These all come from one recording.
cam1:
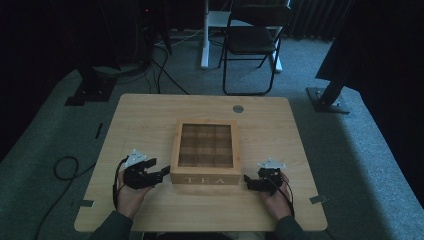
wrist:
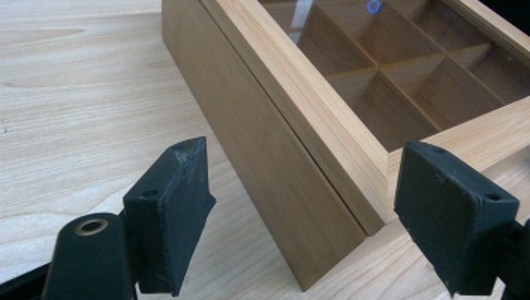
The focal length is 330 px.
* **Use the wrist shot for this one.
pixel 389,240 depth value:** 19 cm
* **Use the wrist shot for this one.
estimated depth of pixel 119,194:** 19 cm
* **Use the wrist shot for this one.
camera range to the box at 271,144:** 16 cm
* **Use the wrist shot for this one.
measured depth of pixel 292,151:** 15 cm
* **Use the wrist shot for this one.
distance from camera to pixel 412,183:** 9 cm
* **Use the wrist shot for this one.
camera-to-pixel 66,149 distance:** 20 cm
